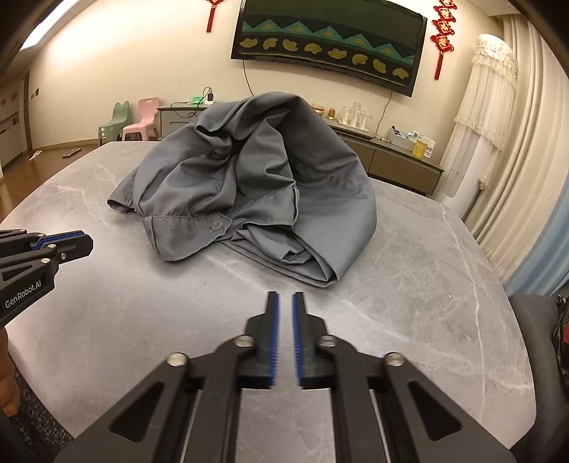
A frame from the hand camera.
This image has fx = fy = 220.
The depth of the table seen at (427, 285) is 28 centimetres.
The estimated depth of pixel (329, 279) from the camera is 24 centimetres.
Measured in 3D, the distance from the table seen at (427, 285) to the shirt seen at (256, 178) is 30 centimetres.
